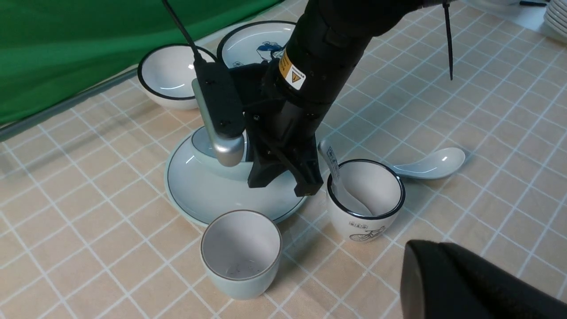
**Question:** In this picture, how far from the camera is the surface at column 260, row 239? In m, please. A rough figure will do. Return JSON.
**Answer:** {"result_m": 0.39}

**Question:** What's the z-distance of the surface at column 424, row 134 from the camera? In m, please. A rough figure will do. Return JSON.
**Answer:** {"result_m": 0.57}

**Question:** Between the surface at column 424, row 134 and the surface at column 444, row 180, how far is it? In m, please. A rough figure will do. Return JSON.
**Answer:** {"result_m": 0.08}

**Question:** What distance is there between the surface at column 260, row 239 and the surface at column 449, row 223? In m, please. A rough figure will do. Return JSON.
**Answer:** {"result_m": 0.23}

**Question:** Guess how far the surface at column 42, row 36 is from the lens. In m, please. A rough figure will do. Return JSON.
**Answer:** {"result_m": 0.53}

